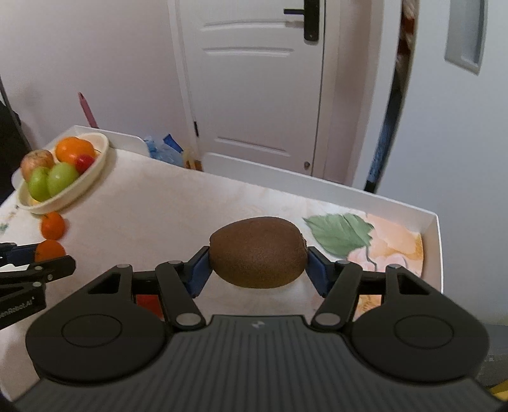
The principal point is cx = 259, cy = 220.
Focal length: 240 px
<question>Find the blue packet in the camera frame (x right, y down, z forward) and report its coordinates in cm.</question>
<answer>(-42.1, -21.6, 100.6)</answer>
<question>where is the brown kiwi relative to the camera? answer as x, y, z in cm, using x right, y down, z forward.</question>
<answer>(0.0, 2.8, 11.6)</answer>
